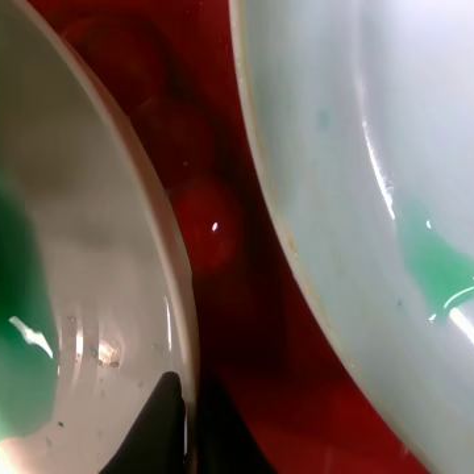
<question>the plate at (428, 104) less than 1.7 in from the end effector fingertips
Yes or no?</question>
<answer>no</answer>
